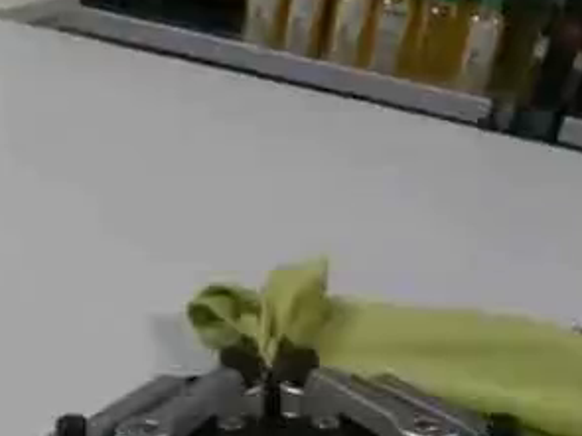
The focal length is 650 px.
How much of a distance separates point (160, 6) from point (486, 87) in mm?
566

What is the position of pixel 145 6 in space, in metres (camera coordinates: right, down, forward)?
(-0.257, -0.369, 1.107)

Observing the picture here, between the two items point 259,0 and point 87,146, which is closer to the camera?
point 87,146

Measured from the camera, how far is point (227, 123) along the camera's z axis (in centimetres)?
46.7

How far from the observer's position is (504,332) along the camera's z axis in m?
0.256

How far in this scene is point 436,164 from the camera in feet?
1.613

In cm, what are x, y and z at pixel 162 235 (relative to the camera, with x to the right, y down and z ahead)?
(-5.9, 0.8, 29.5)

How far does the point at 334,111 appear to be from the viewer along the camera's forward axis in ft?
1.831

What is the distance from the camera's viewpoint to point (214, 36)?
1.082m

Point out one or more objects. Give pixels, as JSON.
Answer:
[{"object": "shirt", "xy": [275, 308]}]

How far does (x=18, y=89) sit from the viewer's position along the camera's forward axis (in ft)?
1.422

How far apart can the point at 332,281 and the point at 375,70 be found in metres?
0.869

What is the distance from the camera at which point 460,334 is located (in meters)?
0.252

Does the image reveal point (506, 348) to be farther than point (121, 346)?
Yes

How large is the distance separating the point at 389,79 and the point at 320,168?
704mm

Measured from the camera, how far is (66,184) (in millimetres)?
319

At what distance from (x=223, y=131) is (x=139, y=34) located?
0.750 m

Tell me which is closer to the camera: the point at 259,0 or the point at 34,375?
the point at 34,375
